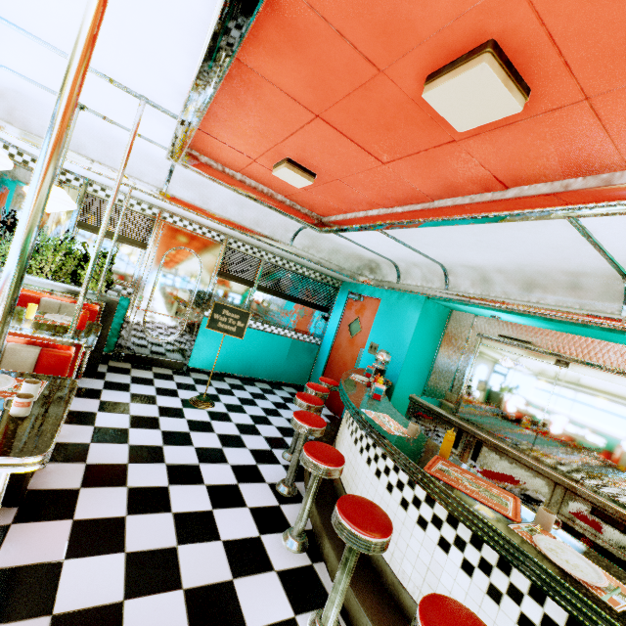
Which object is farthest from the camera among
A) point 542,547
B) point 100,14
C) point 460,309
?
point 460,309

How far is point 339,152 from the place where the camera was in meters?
2.56

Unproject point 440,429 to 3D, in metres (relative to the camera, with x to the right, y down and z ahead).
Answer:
(1.72, 1.58, 4.22)

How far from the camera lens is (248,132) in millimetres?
2764

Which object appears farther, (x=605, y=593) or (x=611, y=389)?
(x=611, y=389)

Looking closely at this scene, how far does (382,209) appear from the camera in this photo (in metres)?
3.47

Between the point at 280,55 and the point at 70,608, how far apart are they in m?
3.23

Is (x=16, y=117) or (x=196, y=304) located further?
(x=196, y=304)

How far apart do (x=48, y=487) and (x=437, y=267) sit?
494 cm

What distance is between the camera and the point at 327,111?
6.93 feet

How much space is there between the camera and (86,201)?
187 inches

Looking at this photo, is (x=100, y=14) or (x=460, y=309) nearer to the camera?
(x=100, y=14)

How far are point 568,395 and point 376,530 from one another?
9.17 ft

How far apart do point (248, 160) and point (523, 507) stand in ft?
12.5

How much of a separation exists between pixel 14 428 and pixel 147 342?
4189 mm

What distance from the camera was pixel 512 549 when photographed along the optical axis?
5.18ft

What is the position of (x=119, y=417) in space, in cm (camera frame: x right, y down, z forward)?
(-227, 123, 368)

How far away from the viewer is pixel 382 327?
5.81 meters

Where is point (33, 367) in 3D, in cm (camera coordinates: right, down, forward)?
(-211, 41, 236)

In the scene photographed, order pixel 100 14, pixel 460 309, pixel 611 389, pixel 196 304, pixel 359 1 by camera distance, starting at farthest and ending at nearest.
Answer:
pixel 196 304
pixel 460 309
pixel 611 389
pixel 359 1
pixel 100 14

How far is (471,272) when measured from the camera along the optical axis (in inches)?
167

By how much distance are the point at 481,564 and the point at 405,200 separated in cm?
286

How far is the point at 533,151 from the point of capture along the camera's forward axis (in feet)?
5.98
